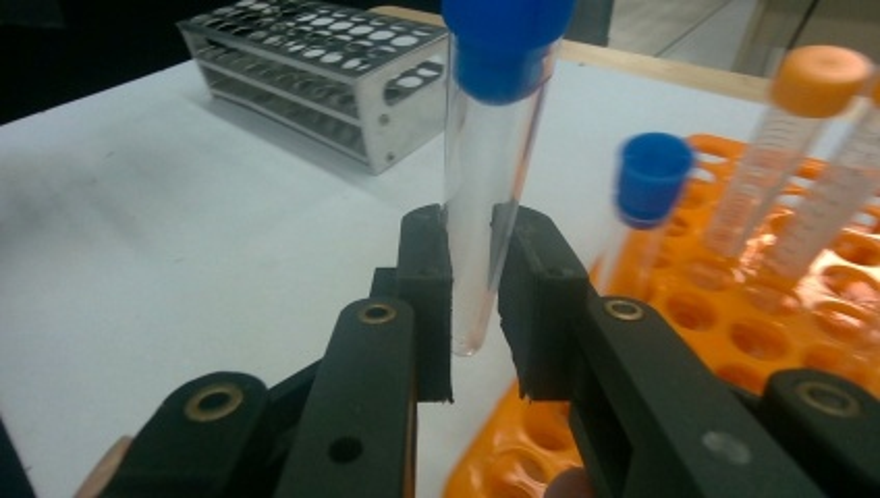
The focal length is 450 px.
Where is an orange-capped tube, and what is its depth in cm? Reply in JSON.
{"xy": [822, 75], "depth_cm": 12.3}
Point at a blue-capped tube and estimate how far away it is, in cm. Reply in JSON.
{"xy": [654, 154], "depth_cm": 10.2}
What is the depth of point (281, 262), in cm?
27.5
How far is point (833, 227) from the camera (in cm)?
15.6
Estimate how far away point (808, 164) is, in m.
0.23
